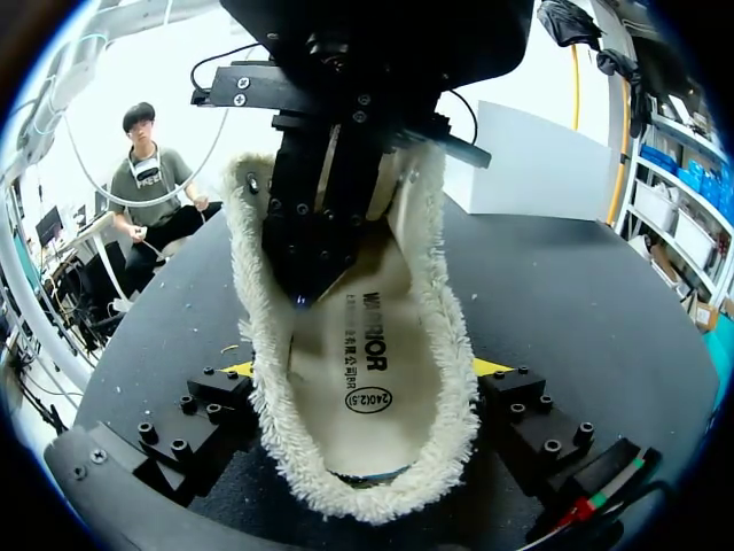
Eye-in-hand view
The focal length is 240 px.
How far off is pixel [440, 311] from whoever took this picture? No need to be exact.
Its depth is about 9 cm.
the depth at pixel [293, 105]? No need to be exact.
Its depth is about 7 cm.
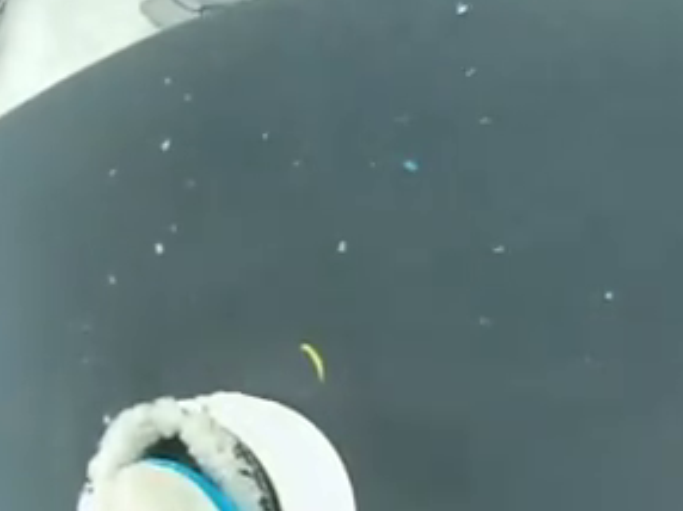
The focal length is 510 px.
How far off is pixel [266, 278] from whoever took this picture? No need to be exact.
Its depth is about 17 cm.
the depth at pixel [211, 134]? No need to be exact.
Its depth is about 19 cm.
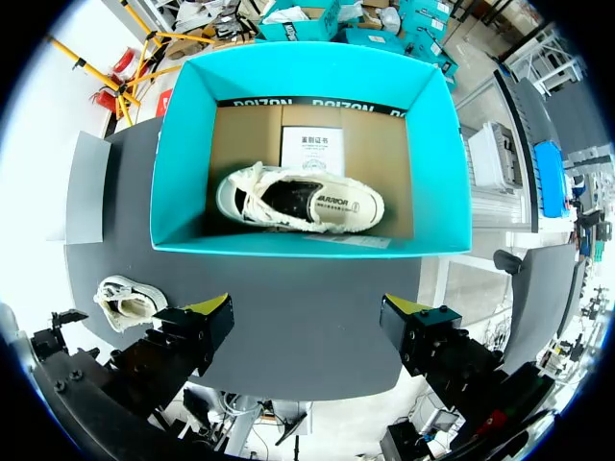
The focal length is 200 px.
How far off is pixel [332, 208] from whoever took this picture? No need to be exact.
Its depth is about 31 cm.
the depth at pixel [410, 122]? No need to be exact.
Its depth is about 32 cm.
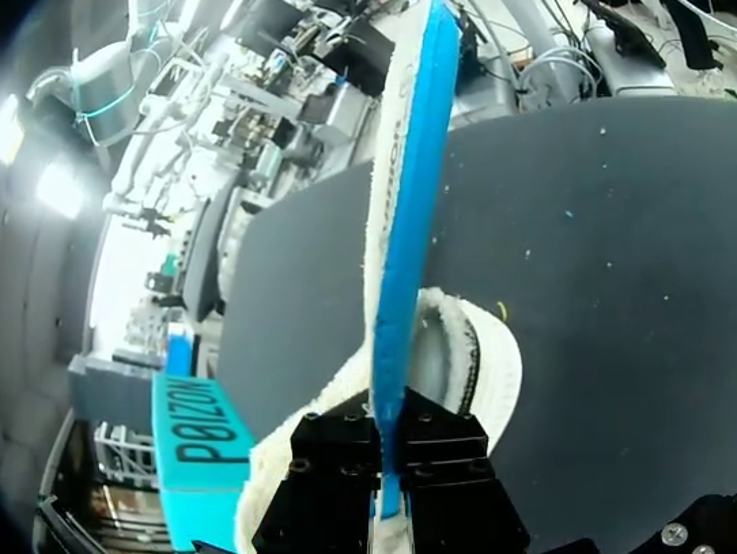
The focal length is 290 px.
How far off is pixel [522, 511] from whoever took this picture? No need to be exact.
Its depth is about 10 cm.
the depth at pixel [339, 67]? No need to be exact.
Its depth is about 165 cm.
